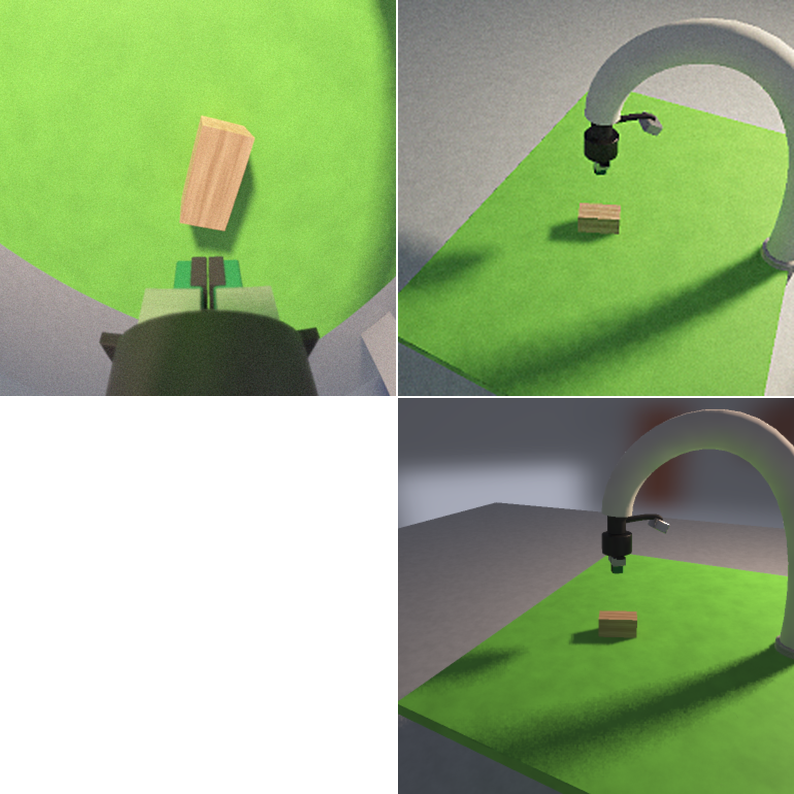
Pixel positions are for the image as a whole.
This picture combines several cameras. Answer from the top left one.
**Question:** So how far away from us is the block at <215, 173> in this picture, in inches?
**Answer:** 9.0

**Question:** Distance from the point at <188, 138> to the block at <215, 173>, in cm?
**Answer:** 6.1

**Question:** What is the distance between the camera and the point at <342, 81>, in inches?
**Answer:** 9.3

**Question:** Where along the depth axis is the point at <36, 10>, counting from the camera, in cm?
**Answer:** 19.1

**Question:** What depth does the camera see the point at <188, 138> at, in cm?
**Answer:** 26.8

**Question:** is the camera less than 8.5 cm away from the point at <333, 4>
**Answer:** No

